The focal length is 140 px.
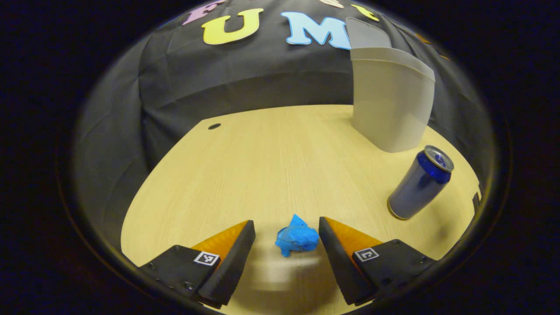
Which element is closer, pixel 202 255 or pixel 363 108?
pixel 202 255

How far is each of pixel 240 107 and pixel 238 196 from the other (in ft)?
1.874

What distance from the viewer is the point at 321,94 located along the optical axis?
62.8cm

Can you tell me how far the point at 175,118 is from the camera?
615 millimetres

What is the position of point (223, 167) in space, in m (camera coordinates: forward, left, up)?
(0.292, 0.123, -0.020)

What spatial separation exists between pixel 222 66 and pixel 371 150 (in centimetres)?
72.9

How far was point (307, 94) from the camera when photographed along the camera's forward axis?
62.7 centimetres

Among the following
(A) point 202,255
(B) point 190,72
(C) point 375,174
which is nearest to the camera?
(A) point 202,255

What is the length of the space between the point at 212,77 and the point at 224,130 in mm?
368

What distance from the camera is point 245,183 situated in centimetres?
25.0

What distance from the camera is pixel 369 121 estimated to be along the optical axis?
31.6 centimetres

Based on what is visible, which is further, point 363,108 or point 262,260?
point 363,108

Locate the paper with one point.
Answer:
(297,238)

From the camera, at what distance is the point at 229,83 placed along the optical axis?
556 mm

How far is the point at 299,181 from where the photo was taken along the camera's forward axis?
0.797 feet

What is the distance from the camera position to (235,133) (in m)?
0.434

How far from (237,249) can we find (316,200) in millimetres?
150

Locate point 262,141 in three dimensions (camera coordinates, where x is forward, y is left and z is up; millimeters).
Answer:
(373, 45, 56)

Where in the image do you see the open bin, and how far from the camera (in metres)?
[391, 105], 0.214 metres
